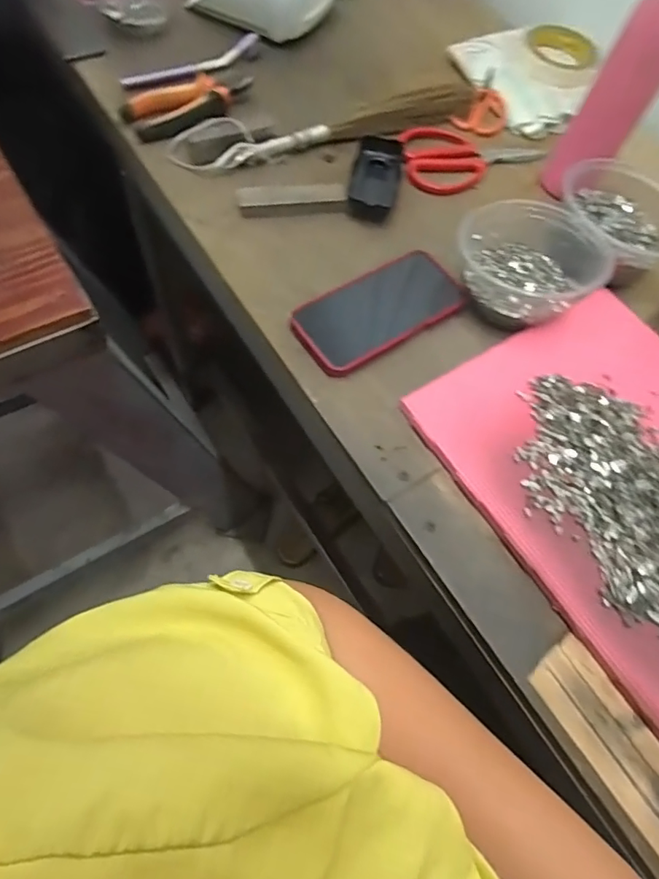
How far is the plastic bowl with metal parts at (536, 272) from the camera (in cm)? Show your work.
Opposite edges: (461, 263), (616, 263)
Actual size across the view: about 15.1 cm
Size in the image = 616 - 461 = 155 px
Focal length: about 500 px
Depth = focal length * actual size / size in the image = 500 * 15.1 / 155 = 48.7 cm
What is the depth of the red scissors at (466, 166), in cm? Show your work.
Opposite edges: (403, 131), (538, 160)
Actual size across the view: about 16.1 cm
Size in the image = sqrt((538 - 403)^2 + (160 - 131)^2) = 138 px
Depth = focal length * actual size / size in the image = 500 * 16.1 / 138 = 58.3 cm
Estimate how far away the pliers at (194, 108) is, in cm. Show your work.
Opposite edges: (123, 120), (252, 83)
Actual size across the view: about 15.1 cm
Size in the image = sqrt((252 - 123)^2 + (120 - 83)^2) = 134 px
Depth = focal length * actual size / size in the image = 500 * 15.1 / 134 = 56.3 cm
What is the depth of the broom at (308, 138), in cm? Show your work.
Opposite edges: (170, 157), (472, 90)
Actual size across the view: about 35.7 cm
Size in the image = sqrt((472 - 170)^2 + (157 - 90)^2) = 309 px
Depth = focal length * actual size / size in the image = 500 * 35.7 / 309 = 57.8 cm
